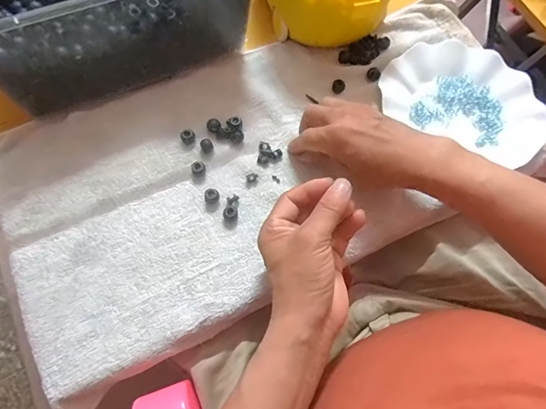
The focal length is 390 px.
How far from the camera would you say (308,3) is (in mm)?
412

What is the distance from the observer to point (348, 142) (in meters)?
0.351

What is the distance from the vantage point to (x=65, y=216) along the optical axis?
389 mm

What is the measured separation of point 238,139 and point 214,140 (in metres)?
0.027

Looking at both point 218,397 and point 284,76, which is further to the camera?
point 284,76

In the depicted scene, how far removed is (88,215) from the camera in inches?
15.38

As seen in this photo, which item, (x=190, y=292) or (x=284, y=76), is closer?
(x=190, y=292)

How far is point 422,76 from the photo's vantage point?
0.471 m

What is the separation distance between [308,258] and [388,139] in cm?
14.1

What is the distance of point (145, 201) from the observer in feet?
1.312

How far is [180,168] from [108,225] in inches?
3.65

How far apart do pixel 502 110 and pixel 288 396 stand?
39.4cm

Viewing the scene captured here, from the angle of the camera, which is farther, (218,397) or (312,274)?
(218,397)

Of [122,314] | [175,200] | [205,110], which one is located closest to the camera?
[122,314]

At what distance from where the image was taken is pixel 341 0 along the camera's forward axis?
1.328ft

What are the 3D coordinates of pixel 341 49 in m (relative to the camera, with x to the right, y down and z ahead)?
(0.086, -0.194, 0.479)

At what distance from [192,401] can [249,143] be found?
0.867 ft

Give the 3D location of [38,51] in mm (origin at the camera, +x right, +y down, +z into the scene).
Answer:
(-214, -140, 352)

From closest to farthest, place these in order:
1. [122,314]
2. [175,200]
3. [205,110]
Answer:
1. [122,314]
2. [175,200]
3. [205,110]

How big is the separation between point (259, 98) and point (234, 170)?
10.0 centimetres

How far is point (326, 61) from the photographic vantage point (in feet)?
1.568

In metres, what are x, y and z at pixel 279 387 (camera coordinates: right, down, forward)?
(0.005, 0.130, 0.276)

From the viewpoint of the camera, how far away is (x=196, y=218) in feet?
1.292
